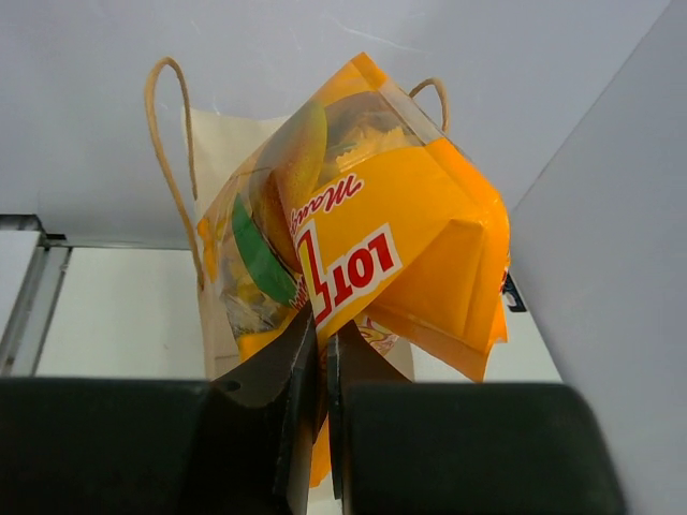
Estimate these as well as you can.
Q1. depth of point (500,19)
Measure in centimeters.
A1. About 46.4 centimeters

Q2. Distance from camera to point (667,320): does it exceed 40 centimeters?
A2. Yes

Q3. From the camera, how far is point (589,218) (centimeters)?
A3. About 58.9 centimeters

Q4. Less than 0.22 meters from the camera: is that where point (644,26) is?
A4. No

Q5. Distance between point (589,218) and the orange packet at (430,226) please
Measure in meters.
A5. About 0.593 meters

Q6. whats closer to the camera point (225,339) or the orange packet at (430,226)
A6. The orange packet at (430,226)

